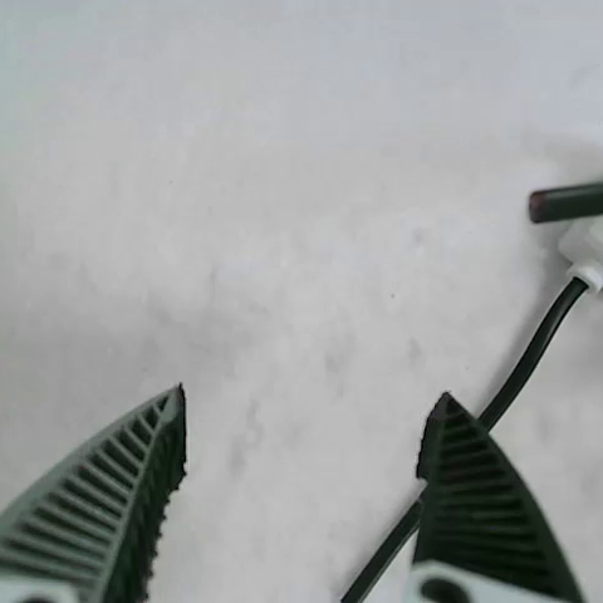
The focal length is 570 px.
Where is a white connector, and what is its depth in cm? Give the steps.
Position in the image: (591, 241)
Edge pixels: (589, 217), (589, 288)
Span in the image = 288 - 217 = 71 px
Real span ≈ 2.5 cm
Depth = focal length × real span / span in the image = 570 × 2.5 / 71 = 20.1 cm
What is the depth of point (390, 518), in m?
0.187
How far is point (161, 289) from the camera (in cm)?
21.4
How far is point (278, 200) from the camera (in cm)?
22.3
